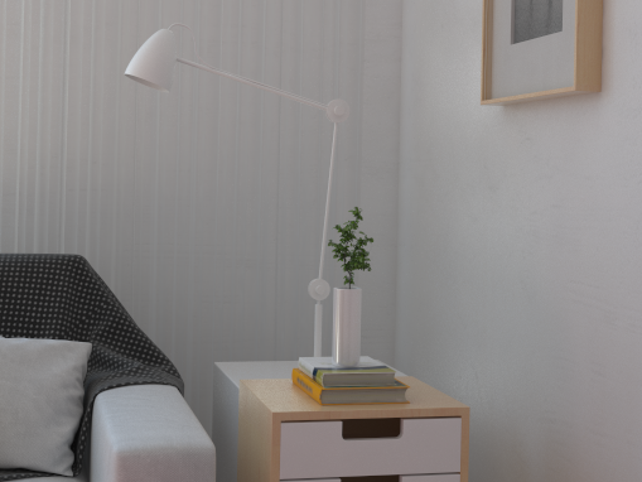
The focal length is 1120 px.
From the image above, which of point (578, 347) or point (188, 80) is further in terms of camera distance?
point (188, 80)

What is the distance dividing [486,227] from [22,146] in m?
1.16

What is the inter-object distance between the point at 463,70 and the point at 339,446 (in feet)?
3.50

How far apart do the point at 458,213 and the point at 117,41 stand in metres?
0.95

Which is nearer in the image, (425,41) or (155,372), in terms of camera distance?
(155,372)

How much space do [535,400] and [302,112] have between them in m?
1.06

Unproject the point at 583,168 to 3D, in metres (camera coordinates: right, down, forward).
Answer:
(0.48, -0.13, 2.04)

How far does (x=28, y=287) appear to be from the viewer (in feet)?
8.15

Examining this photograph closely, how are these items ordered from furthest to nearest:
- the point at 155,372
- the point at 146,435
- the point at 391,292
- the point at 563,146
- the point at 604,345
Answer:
the point at 391,292 → the point at 155,372 → the point at 563,146 → the point at 604,345 → the point at 146,435

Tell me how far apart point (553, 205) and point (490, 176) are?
312 millimetres

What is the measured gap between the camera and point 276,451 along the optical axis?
1.87 m

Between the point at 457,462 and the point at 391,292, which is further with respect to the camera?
the point at 391,292

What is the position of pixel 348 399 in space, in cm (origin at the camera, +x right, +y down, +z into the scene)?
(5, 27, 195)

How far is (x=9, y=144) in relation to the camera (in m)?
2.71

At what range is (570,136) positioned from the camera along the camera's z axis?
2.09 metres

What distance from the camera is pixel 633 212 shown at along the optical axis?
1.88 m

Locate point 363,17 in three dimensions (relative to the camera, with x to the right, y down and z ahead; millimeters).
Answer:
(115, -598, 2956)

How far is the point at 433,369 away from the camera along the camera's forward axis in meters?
2.79

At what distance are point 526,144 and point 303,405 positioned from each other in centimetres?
74

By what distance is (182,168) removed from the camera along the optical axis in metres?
2.84

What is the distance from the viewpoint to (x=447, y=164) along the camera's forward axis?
8.88 ft

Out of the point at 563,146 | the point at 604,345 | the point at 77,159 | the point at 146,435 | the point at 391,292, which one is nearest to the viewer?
the point at 146,435

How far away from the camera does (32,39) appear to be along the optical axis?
107 inches
